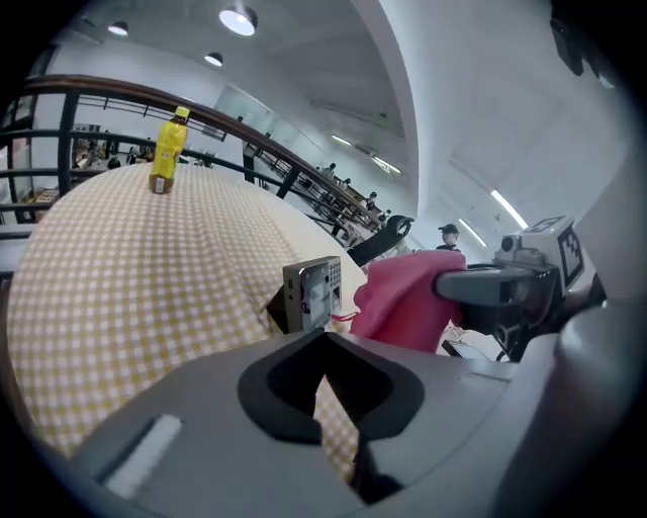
<question>From where the camera stands, is the spot at pixel (284, 260) or the spot at pixel (247, 248) closer?</question>
<answer>spot at pixel (247, 248)</answer>
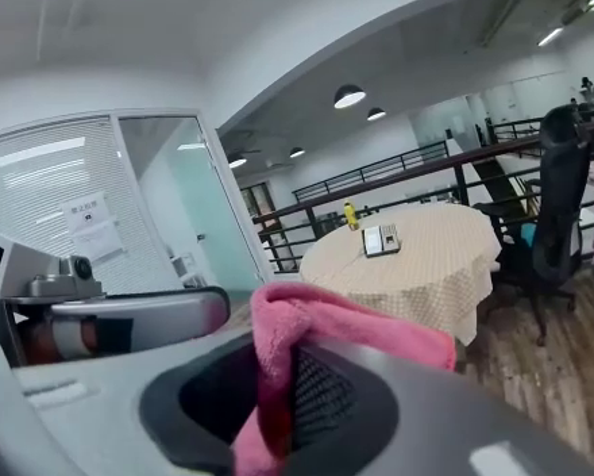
<question>From where the camera stands, is the spot at pixel (199, 145) or the spot at pixel (342, 240) closer?</question>
<answer>spot at pixel (342, 240)</answer>
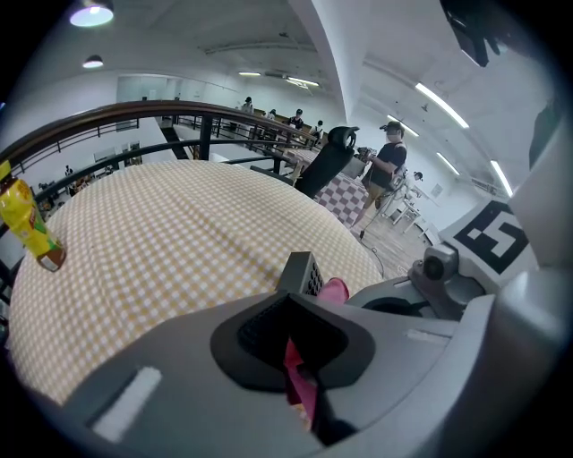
<question>From where the camera stands, is the spot at pixel (293, 250) or the spot at pixel (202, 167) closer?</question>
<answer>spot at pixel (293, 250)</answer>
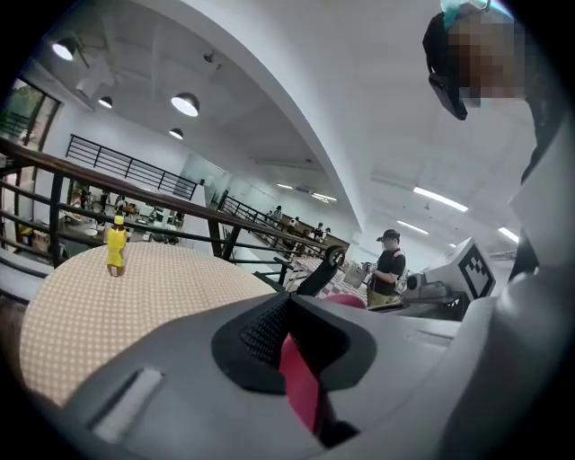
<question>From where the camera stands, is the spot at pixel (380, 154) or the person near (389, 269) closer?</question>
<answer>person near (389, 269)</answer>
